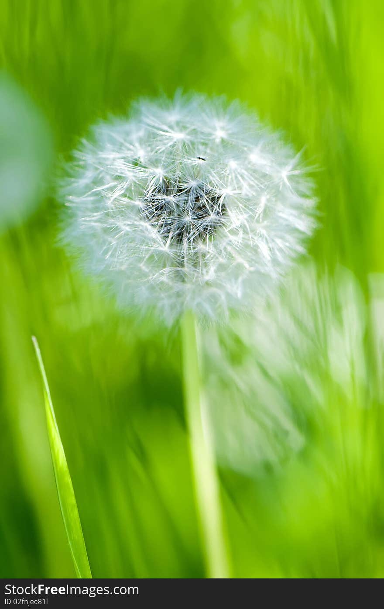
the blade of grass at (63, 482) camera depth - 10 cm
